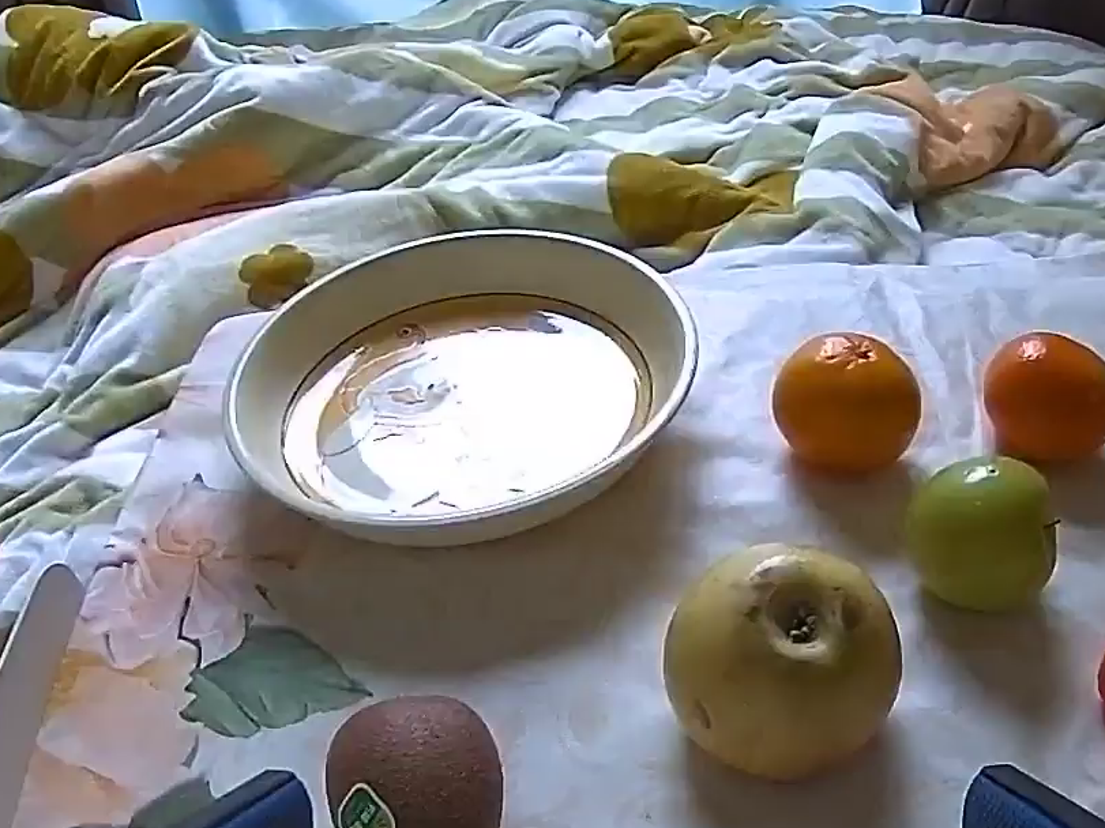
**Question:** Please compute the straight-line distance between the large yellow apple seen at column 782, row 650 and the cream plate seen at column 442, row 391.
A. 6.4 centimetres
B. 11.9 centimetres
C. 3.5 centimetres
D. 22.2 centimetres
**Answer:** D. 22.2 centimetres

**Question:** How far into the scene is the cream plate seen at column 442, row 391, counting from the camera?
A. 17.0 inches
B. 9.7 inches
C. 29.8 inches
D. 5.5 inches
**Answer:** A. 17.0 inches

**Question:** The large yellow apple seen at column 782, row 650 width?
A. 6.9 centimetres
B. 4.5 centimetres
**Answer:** A. 6.9 centimetres

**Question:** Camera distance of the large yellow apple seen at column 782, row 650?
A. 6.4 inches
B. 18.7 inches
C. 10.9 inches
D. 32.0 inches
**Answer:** C. 10.9 inches

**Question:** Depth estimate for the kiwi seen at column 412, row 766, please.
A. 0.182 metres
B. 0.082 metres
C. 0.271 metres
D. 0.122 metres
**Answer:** C. 0.271 metres

